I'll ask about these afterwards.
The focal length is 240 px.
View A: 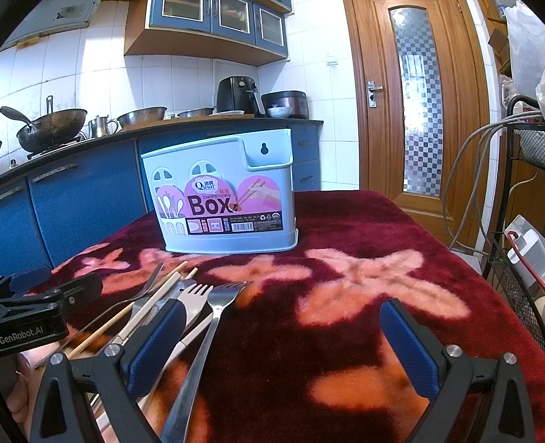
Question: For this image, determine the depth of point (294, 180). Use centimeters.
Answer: 142 centimeters

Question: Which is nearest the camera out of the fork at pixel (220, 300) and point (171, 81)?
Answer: The fork at pixel (220, 300)

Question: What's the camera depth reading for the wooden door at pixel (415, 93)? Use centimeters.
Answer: 109 centimeters

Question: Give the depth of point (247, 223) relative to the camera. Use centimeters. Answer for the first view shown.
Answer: 28 centimeters

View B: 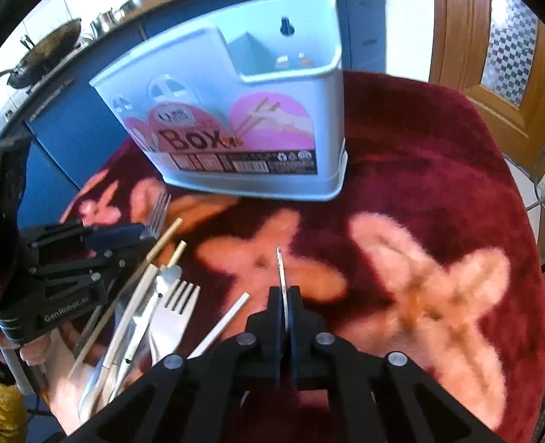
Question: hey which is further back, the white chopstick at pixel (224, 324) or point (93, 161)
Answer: Point (93, 161)

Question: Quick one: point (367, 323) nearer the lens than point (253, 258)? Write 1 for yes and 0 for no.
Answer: 1

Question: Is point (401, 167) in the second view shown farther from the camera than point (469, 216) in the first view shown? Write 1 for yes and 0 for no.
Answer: 0

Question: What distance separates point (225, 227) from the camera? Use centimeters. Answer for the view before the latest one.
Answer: 28 centimeters

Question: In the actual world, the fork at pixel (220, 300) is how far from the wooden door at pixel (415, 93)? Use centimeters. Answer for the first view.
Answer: 154 centimeters

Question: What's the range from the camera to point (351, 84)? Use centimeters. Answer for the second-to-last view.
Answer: 131 centimeters

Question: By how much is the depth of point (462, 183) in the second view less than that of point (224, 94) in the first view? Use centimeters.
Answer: 105 centimeters

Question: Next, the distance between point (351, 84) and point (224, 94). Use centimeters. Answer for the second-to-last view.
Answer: 82 centimeters

